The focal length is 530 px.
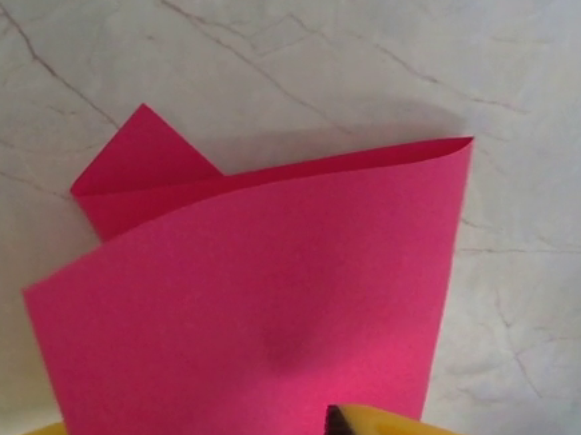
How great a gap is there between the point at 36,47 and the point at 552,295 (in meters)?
0.146

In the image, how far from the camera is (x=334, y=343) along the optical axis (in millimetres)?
106

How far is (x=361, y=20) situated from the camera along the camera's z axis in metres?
0.090

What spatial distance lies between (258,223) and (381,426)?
3.6cm

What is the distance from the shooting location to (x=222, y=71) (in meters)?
0.082

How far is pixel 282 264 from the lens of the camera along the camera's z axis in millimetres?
91

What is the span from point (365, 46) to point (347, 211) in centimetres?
2.9

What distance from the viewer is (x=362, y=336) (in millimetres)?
111

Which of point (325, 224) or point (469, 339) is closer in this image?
point (325, 224)

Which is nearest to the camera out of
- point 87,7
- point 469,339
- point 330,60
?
point 87,7

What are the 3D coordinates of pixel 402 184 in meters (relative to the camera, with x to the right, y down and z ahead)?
(0.021, -0.006, 0.103)

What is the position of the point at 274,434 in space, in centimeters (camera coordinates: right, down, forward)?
(-0.3, 4.2, 10.1)

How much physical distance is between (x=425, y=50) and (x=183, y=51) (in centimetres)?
4.6

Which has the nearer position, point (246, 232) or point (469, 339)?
point (246, 232)

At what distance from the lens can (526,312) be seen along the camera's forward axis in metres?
0.153

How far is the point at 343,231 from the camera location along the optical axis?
97 mm

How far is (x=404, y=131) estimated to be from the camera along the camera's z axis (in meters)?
0.105

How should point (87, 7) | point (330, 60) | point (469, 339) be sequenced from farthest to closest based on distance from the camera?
point (469, 339), point (330, 60), point (87, 7)

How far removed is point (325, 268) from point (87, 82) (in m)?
0.052

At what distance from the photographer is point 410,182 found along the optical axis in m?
0.105

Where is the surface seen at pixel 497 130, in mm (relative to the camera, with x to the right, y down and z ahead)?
(43, -18, 117)

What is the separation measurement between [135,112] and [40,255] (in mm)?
27

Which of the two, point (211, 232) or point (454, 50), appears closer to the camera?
point (211, 232)
